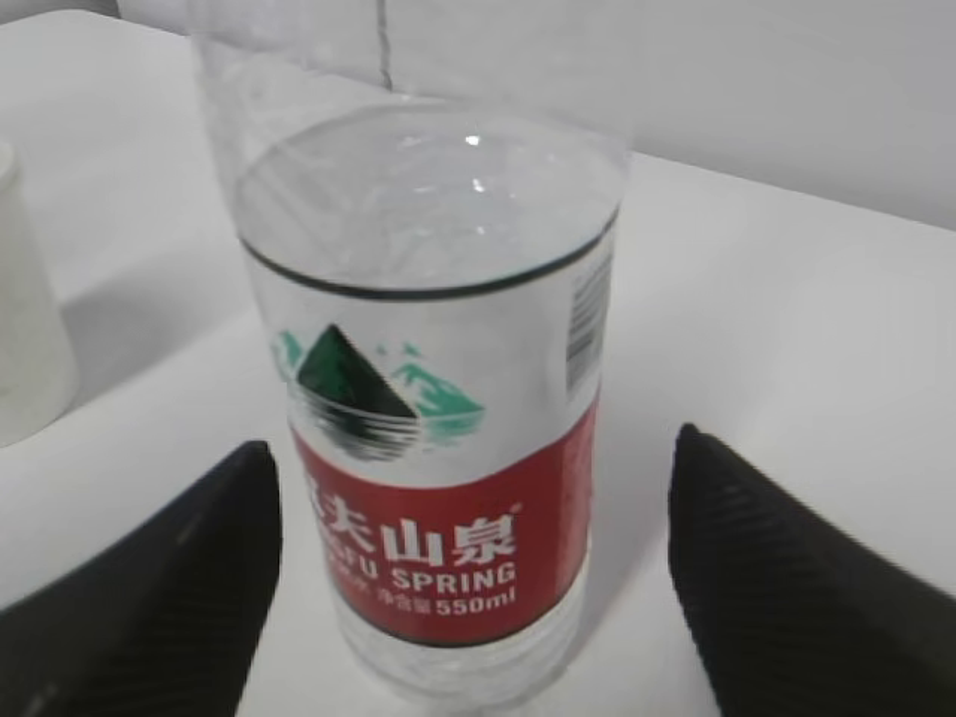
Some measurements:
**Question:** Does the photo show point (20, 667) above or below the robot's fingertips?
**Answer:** Below

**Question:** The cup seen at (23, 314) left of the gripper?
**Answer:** Yes

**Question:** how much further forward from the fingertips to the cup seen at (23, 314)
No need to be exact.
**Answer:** 0.14 metres

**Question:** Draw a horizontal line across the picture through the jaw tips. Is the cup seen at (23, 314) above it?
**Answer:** Yes

